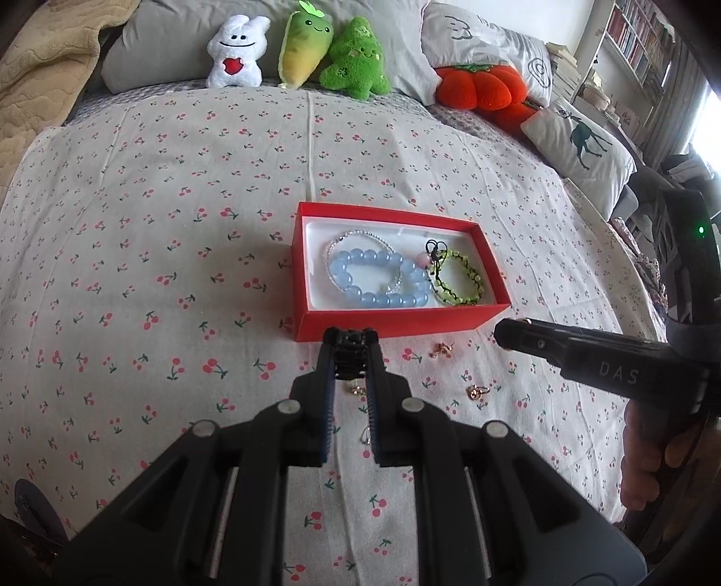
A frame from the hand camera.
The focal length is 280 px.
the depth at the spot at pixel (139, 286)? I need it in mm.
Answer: 185
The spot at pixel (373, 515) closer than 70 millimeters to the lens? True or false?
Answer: false
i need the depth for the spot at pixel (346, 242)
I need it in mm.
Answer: 222
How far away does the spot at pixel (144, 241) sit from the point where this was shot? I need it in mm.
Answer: 210
